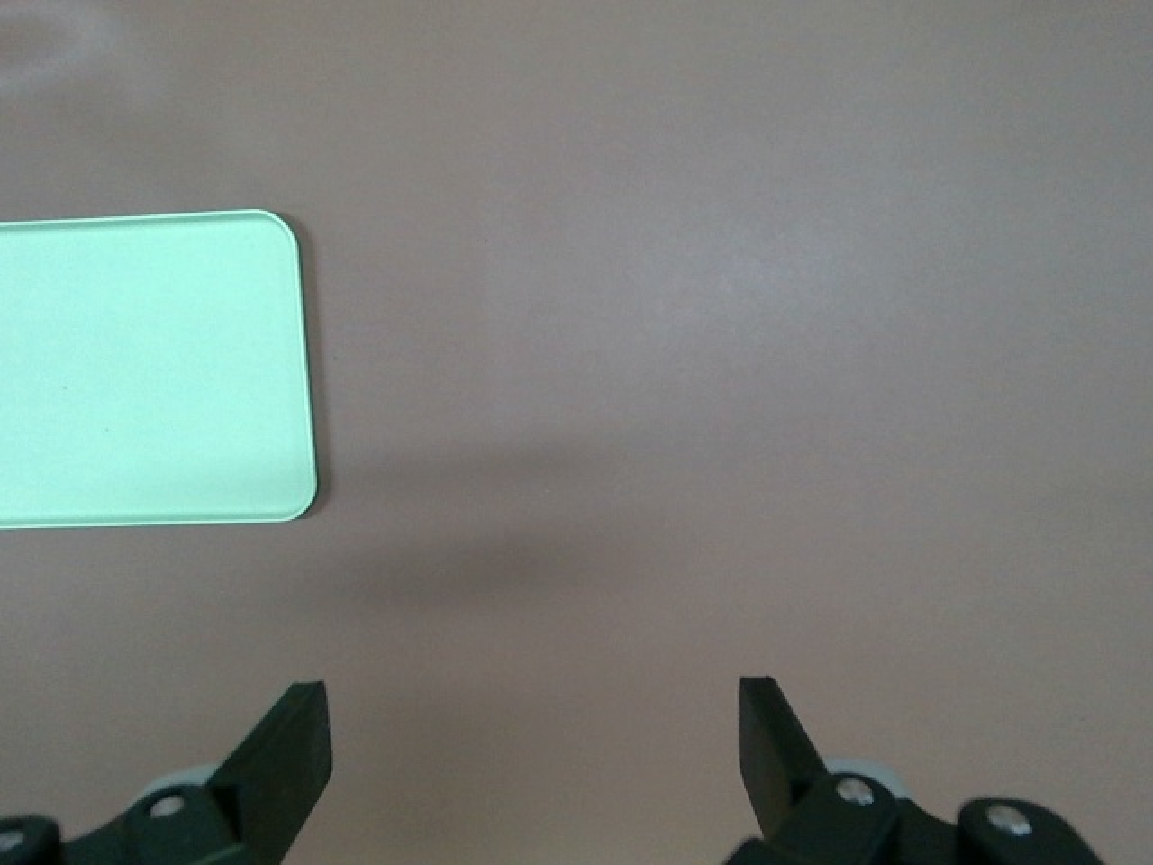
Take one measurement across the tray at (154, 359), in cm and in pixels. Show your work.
Actual size ≈ 26.7 cm
Edges: (150, 217), (159, 523)
Size in the image = sqrt((159 - 150)^2 + (523 - 217)^2) = 306 px
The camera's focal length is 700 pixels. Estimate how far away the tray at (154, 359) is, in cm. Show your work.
Depth = focal length * actual size / size in the image = 700 * 26.7 / 306 = 61.1 cm
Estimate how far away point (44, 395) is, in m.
0.61
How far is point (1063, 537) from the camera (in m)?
0.58
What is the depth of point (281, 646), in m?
0.63
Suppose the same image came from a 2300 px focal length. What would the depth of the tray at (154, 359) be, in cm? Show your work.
Depth = focal length * actual size / size in the image = 2300 * 26.7 / 306 = 200.7 cm
